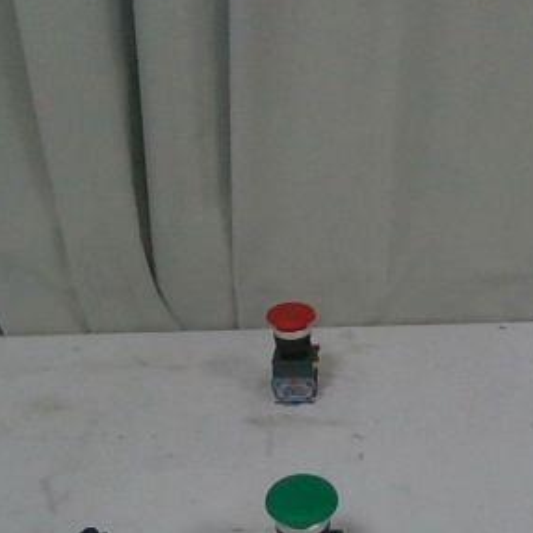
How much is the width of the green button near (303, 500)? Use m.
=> roughly 0.037 m
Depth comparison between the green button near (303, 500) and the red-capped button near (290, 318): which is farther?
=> the red-capped button
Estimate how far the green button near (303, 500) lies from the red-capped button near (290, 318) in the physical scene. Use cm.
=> roughly 21.1 cm
